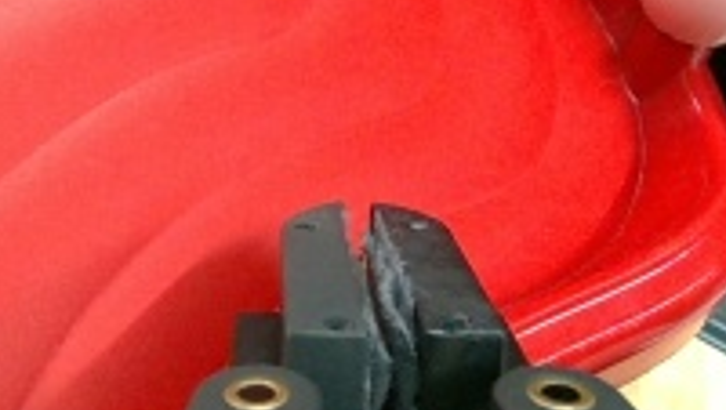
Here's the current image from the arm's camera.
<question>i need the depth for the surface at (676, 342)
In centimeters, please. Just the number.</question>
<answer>14.5</answer>
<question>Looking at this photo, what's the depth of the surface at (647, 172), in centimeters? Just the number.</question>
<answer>17.2</answer>
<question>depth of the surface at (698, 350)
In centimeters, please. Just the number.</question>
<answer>54.8</answer>
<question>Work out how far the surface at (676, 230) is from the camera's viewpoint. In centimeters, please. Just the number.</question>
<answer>14.3</answer>
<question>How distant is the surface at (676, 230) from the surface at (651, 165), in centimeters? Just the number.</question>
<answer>3.4</answer>
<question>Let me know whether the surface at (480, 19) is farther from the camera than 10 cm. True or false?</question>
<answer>true</answer>
